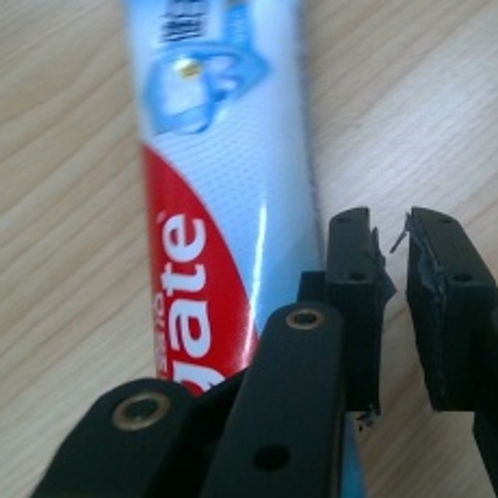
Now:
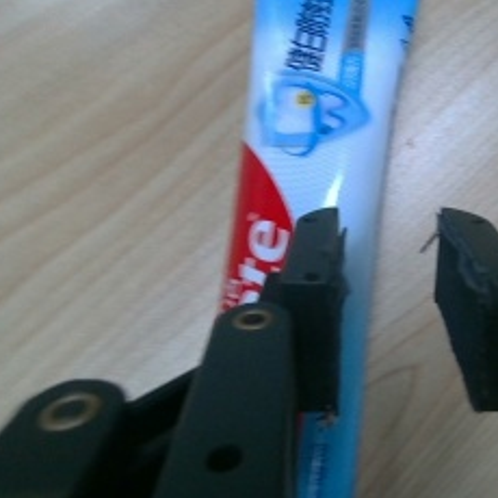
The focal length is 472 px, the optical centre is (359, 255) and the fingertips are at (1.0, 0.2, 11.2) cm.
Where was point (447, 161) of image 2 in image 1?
[399, 142]
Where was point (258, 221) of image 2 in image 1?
[169, 218]
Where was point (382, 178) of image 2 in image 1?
[308, 152]
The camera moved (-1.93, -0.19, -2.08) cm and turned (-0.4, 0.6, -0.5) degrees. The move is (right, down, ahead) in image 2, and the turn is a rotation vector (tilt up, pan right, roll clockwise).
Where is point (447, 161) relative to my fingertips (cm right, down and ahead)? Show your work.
Match in image 1: (399, 142)
Lens distortion: small
Corrected for the turn = (399, 142) rotated by (0.4, -0.6, 0.5) degrees = (395, 139)
Disparity in x = 395 - 447 = -52 px
Pixels from centre = 395 - 359 = 36 px
Depth = (focal length · move right - pixels from centre · move ahead) / disparity = (472 · (-1.93) - 36 · (-2.08)) / (-52) = (-910.96 - (-74.88)) / (-52) = -836.08 / (-52) = 16.1 cm
Right of the camera = (x - centre x) · depth / focal length = (447 - 359) · 16.1 / 472 = 3.0 cm
Down from the camera = (y - centre y) · depth / focal length = (161 - 255) · 16.1 / 472 = -3.2 cm
From the fingertips = (right, down, depth) - fingertips = (3.0, -3.2, 16.1) - (1.0, 0.2, 11.2) = (2.0, -3.4, 4.9) cm
Between the fingers? no
